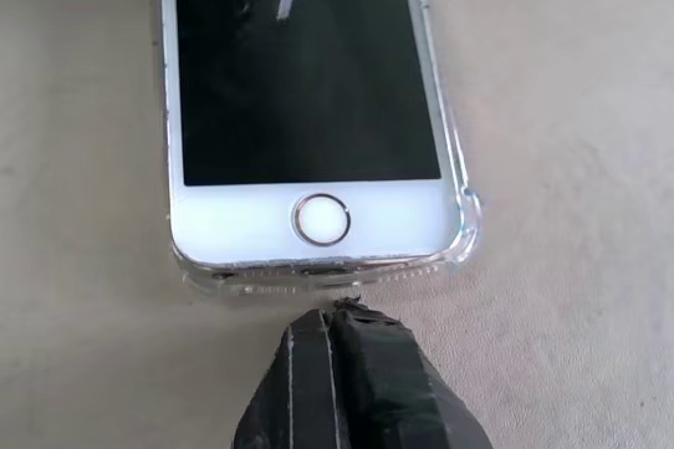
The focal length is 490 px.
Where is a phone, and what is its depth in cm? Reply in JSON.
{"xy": [315, 162], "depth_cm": 9.8}
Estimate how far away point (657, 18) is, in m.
0.129
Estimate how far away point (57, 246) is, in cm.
9.8
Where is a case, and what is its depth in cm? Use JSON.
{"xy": [276, 277], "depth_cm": 9.8}
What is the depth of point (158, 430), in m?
0.093
